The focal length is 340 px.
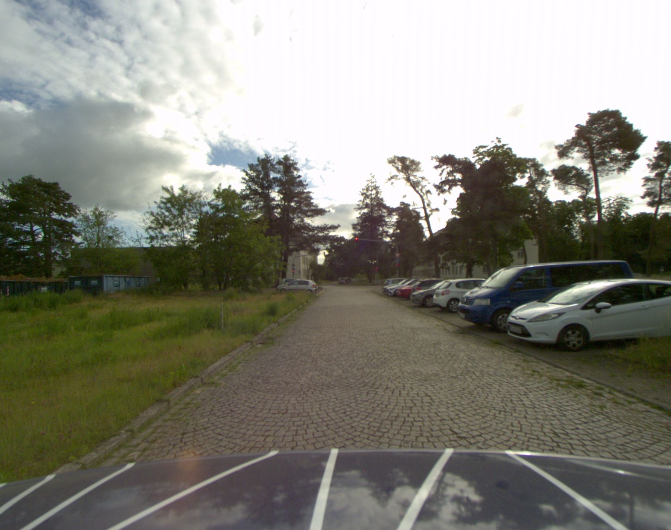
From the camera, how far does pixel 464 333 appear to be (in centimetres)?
1053

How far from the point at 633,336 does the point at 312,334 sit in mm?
7766

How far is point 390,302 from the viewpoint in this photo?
74.4 ft

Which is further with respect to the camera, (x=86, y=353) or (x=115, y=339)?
(x=115, y=339)

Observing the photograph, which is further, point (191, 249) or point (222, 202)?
point (222, 202)

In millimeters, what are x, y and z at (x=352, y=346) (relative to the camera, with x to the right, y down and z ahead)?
(417, 2018, 8350)

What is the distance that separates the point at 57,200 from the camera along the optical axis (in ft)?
189

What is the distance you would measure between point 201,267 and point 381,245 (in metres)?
47.7

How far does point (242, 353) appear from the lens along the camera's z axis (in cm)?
764

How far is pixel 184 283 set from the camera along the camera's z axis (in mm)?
29941

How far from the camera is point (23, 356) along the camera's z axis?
23.1 feet

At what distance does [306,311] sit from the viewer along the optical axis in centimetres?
1752

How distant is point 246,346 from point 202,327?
1.69 meters

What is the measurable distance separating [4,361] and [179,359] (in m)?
2.92

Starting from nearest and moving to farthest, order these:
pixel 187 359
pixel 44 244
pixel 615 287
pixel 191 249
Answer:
1. pixel 187 359
2. pixel 615 287
3. pixel 191 249
4. pixel 44 244

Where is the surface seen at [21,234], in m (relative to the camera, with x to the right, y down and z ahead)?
(-46.10, -4.47, 50.11)

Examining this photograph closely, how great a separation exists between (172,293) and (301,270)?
45.1 m

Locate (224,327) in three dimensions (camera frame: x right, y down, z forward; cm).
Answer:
(-328, 186, 1000)

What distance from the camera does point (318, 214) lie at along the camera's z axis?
175 feet

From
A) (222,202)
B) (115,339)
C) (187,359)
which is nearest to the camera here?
(187,359)

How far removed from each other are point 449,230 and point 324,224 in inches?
959

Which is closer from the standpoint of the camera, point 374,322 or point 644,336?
point 644,336

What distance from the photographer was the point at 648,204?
176 feet
